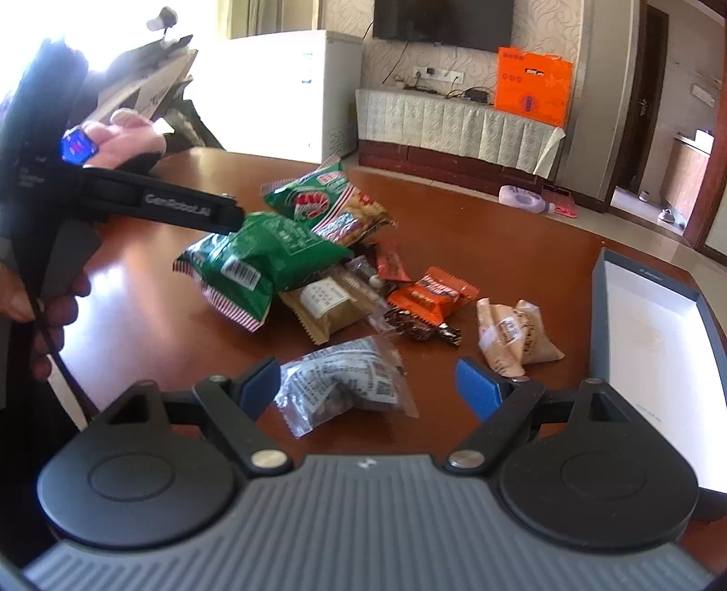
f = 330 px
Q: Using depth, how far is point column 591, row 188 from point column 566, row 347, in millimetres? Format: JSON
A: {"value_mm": 2161}
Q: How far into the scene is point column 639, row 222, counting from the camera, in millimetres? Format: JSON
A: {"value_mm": 1866}
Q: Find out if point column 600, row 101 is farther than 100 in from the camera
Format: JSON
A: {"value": false}
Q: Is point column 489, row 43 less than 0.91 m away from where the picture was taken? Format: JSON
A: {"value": false}
